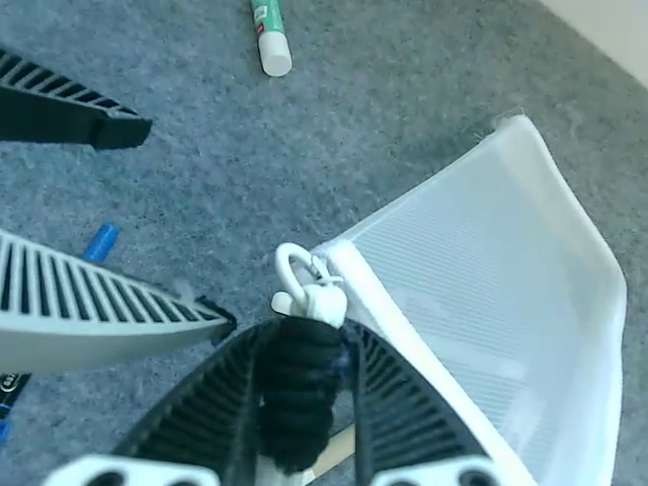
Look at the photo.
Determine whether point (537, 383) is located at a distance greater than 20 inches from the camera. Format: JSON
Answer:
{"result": false}
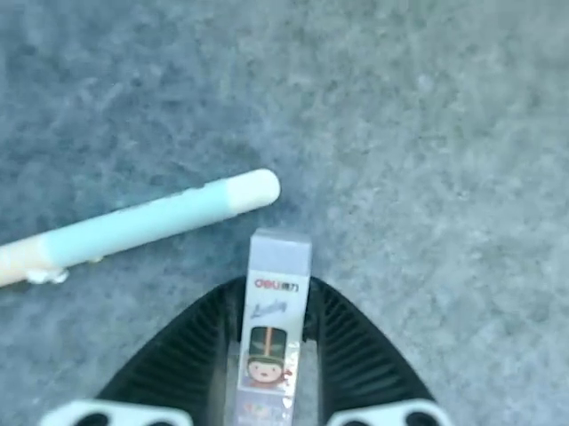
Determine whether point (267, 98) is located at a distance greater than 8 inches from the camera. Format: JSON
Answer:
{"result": false}
